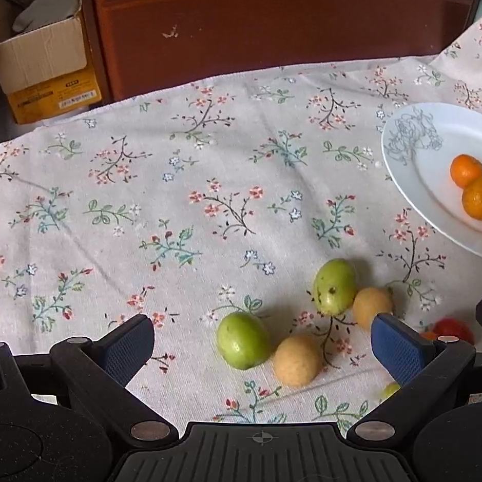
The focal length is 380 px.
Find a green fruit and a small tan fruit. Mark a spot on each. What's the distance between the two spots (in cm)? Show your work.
Green fruit: pixel (244, 346), depth: about 19.7 cm
Small tan fruit: pixel (298, 357), depth: about 19.5 cm
Offset across the image: about 2.9 cm
Depth offset = 19.7 - 19.5 = 0.2 cm
Straight-line distance = sqrt(offset across the image^2 + depth offset^2) = sqrt(2.9^2 + 0.2^2) = 2.9 cm
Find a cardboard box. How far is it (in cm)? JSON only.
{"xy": [44, 70], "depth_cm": 39.2}
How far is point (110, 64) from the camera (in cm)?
31.7
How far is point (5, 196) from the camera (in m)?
0.27
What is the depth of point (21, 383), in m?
0.07
